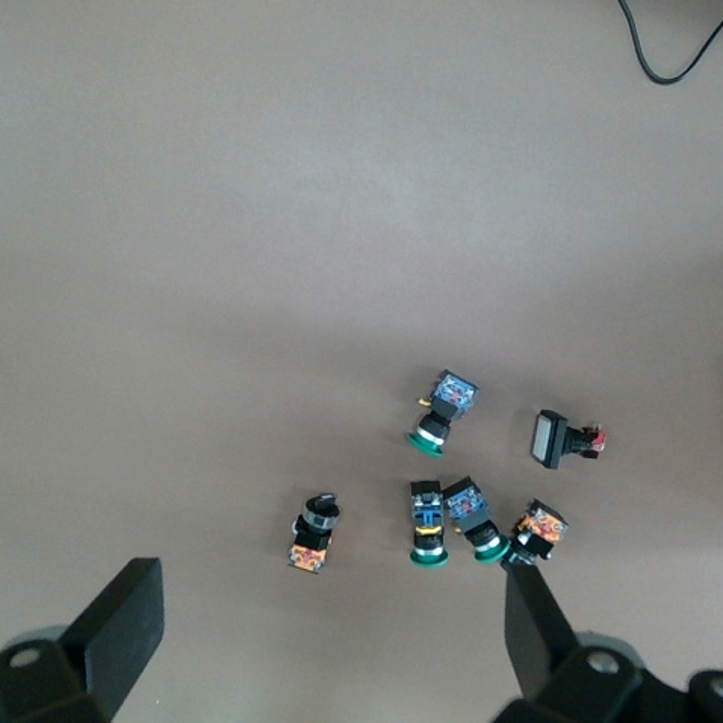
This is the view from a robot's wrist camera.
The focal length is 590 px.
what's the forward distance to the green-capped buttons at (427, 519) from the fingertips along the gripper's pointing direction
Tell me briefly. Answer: The green-capped buttons at (427, 519) are 15.0 in ahead.
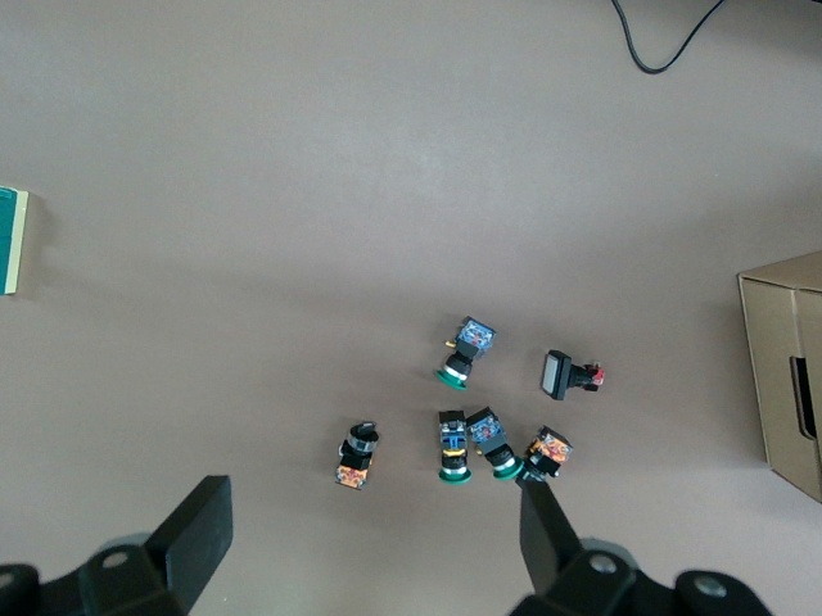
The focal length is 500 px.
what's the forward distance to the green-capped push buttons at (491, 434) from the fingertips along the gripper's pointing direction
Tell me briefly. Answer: The green-capped push buttons at (491, 434) are 15.2 in ahead.
